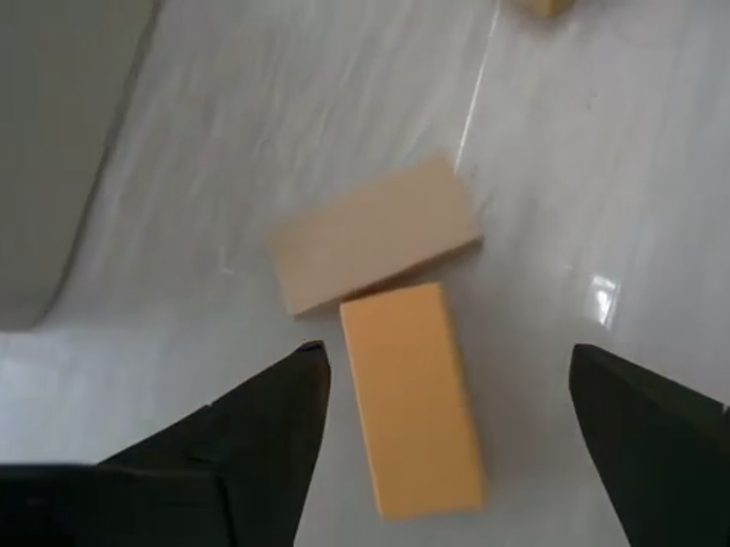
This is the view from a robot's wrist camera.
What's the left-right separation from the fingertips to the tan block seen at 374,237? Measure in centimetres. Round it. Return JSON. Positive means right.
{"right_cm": -2}
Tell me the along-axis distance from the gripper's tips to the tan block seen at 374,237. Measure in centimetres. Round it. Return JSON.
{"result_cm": 4}
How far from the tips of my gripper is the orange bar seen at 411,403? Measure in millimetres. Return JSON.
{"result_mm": 31}
